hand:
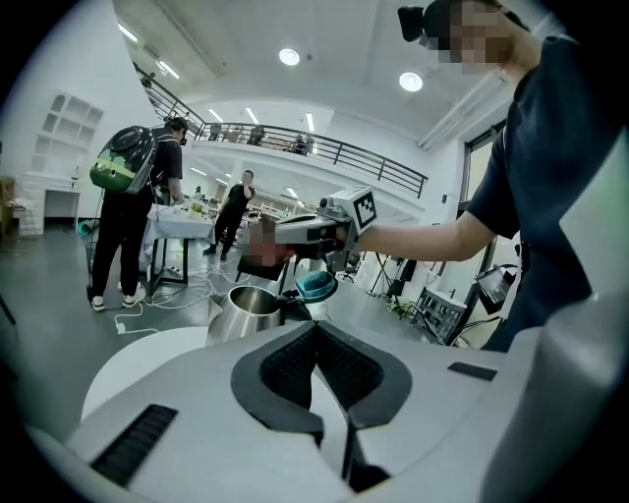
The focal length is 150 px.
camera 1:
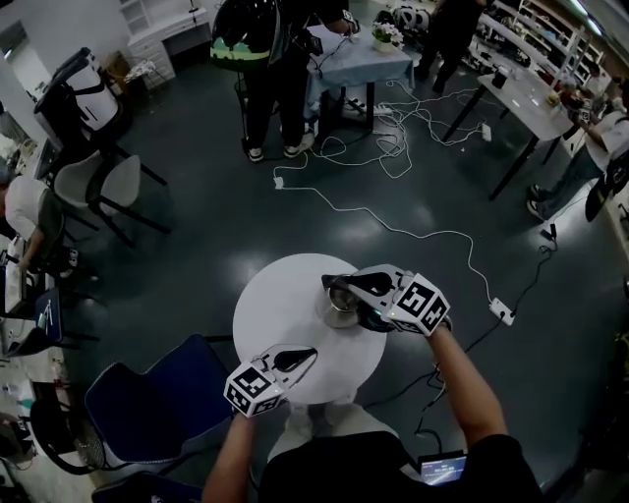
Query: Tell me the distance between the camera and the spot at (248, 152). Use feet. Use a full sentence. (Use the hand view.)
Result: The spot at (248, 152) appears at a camera distance of 13.7 feet.
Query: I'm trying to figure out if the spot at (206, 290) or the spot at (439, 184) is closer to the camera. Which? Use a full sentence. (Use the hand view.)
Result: Of the spot at (206, 290) and the spot at (439, 184), the lower depth value goes to the spot at (206, 290).
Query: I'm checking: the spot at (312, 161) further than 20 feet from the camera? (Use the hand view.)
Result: no
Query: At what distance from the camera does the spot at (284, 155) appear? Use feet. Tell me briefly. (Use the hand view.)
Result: The scene depth at the spot at (284, 155) is 13.3 feet.
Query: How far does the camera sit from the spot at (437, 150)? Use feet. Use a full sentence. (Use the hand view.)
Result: The camera is separated from the spot at (437, 150) by 11.7 feet.
